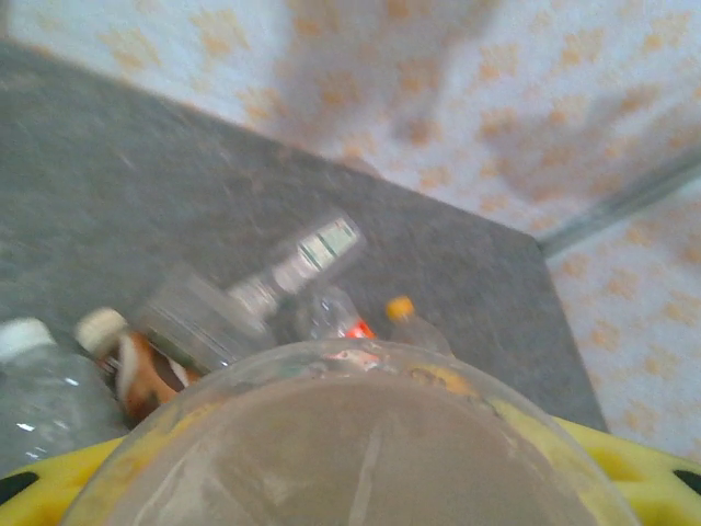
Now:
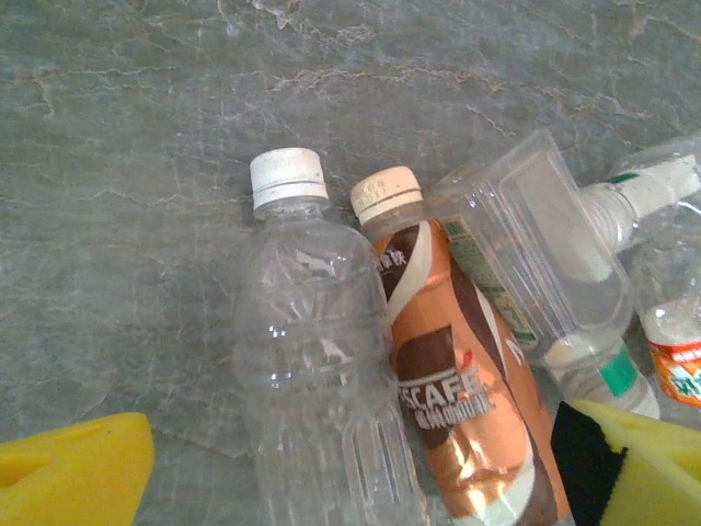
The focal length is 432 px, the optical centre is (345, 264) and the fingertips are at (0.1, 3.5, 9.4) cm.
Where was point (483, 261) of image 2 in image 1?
[173, 345]
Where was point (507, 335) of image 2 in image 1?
[194, 379]
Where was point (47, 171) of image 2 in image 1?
out of view
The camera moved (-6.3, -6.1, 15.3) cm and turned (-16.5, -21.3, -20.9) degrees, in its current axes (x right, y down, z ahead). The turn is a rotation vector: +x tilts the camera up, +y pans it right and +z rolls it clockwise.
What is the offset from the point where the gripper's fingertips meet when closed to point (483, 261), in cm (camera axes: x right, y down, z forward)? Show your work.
Match in image 1: (173, 345)
Lens distortion: small
Corrected for the turn = (173, 345) rotated by (16.5, 21.3, 20.9) degrees = (345, 186)
Parallax in x = 345 - 483 = -138 px
Pixels from centre = 345 - 345 = 0 px
Depth = (focal length * move right - pixels from centre * move ahead) / parallax = (432 * (-6.3) - 0 * 15.3) / (-138) = (-2721.6 - 0) / (-138) = -2721.6 / (-138) = 19.7 cm
Right of the camera = (x - centre x) * depth / focal length = (483 - 345) * 19.7 / 432 = 6.3 cm
Down from the camera = (y - centre y) * depth / focal length = (261 - 264) * 19.7 / 432 = -0.1 cm
Offset = (right, down, depth) - fingertips = (6.3, -0.1, 19.7) - (0.1, 3.5, 9.4) = (6.2, -3.6, 10.3) cm
If I closed now, would that point be between the fingertips? no
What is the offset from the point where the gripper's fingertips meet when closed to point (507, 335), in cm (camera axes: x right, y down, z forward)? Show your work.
Match in image 1: (194, 379)
Lens distortion: small
Corrected for the turn = (194, 379) rotated by (16.5, 21.3, 20.9) degrees = (353, 222)
Parallax in x = 353 - 507 = -154 px
Pixels from centre = 353 - 345 = 8 px
Depth = (focal length * move right - pixels from centre * move ahead) / parallax = (432 * (-6.3) - 8 * 15.3) / (-154) = (-2721.6 - 122.4) / (-154) = -2844 / (-154) = 18.5 cm
Right of the camera = (x - centre x) * depth / focal length = (507 - 345) * 18.5 / 432 = 6.9 cm
Down from the camera = (y - centre y) * depth / focal length = (335 - 264) * 18.5 / 432 = 3.0 cm
Offset = (right, down, depth) - fingertips = (6.9, 3.0, 18.5) - (0.1, 3.5, 9.4) = (6.8, -0.5, 9.1) cm
If I closed now, would that point be between the fingertips? no
